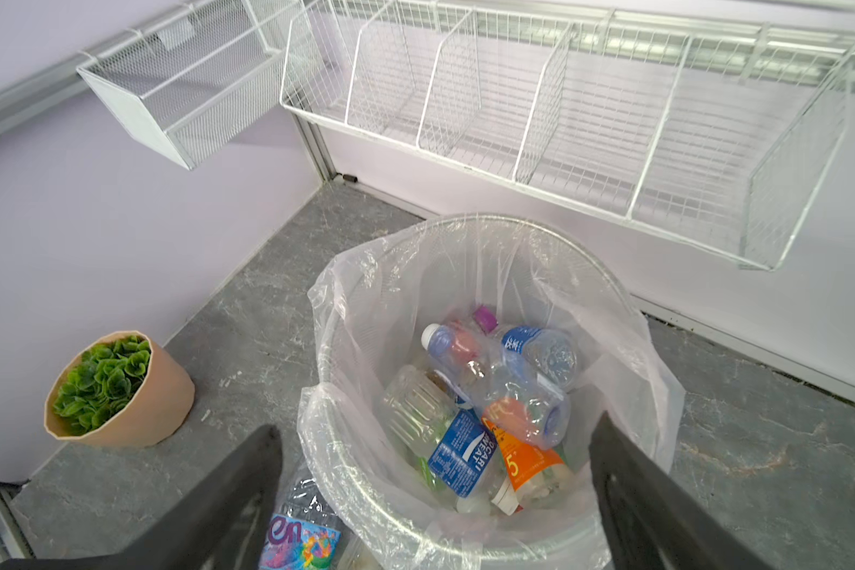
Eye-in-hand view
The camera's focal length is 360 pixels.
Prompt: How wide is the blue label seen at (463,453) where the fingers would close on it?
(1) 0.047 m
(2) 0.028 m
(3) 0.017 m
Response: (1) 0.047 m

